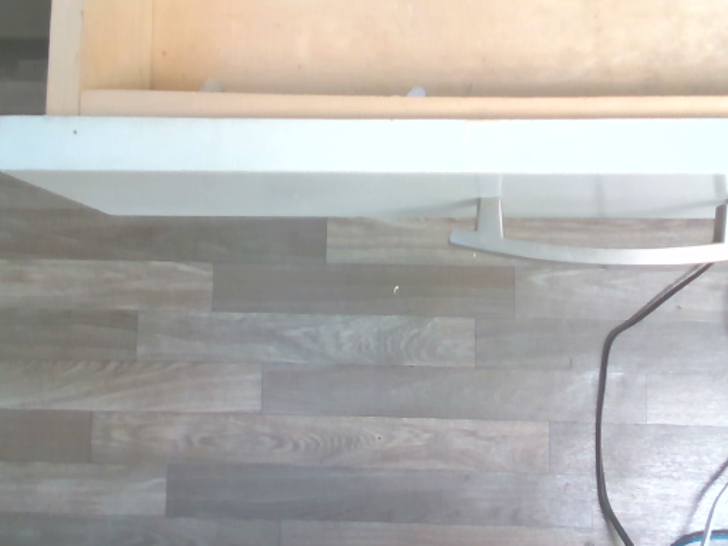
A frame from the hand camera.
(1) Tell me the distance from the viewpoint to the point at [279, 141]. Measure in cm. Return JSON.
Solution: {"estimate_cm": 30.1}
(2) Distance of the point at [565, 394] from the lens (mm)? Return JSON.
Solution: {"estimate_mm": 1114}
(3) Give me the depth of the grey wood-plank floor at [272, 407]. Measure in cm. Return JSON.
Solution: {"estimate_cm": 113.6}
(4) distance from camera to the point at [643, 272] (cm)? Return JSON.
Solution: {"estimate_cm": 111.5}
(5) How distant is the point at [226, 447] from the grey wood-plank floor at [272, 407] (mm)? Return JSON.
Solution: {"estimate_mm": 78}
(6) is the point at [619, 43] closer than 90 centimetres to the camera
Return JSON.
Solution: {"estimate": true}
